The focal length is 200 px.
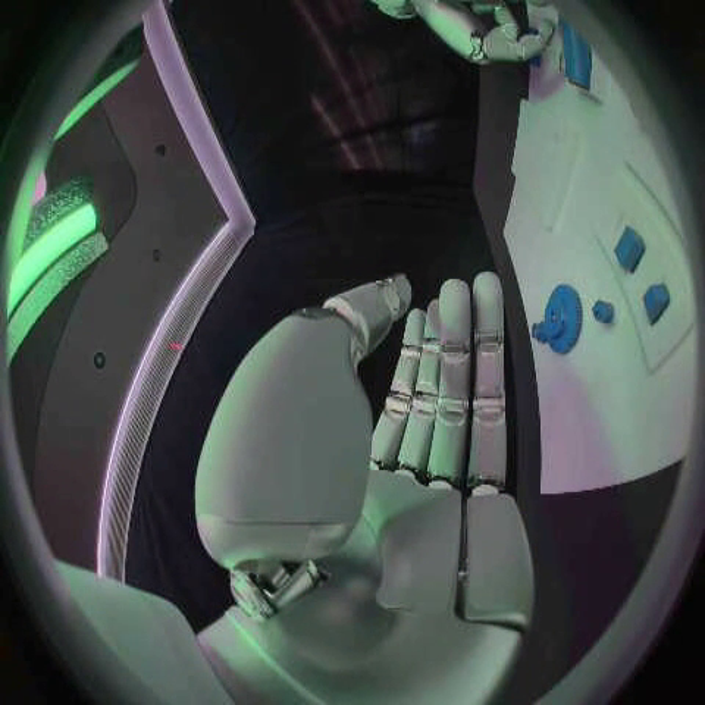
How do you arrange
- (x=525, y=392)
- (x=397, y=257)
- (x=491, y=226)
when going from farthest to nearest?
1. (x=397, y=257)
2. (x=491, y=226)
3. (x=525, y=392)

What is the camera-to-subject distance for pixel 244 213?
1.261 metres

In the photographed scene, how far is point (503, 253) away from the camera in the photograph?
13.27 inches

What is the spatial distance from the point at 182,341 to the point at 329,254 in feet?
3.714

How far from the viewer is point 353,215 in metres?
0.968

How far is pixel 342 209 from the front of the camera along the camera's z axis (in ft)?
3.335

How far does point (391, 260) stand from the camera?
30.49 inches

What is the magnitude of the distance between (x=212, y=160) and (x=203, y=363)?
4.050ft

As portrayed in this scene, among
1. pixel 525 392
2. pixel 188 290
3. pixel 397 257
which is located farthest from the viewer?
pixel 188 290

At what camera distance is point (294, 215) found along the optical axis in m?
1.176

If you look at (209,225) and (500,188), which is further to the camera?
(209,225)

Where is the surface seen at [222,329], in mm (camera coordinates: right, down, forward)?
(-771, -104, 997)

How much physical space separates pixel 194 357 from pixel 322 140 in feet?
4.244

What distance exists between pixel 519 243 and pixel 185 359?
5.414 ft

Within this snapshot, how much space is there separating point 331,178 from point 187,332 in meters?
1.254

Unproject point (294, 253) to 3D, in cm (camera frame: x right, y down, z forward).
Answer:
(-33.4, -43.2, 100.5)

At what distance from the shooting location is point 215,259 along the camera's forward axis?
1.167 metres

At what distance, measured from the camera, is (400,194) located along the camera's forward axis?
0.916m

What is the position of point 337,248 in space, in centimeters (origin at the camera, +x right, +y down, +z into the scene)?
(-8.9, -39.7, 90.5)

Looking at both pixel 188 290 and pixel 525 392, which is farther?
pixel 188 290

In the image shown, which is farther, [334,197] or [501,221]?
[334,197]

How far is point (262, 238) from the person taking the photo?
1.213m

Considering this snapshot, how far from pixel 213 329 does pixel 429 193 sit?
1369 millimetres
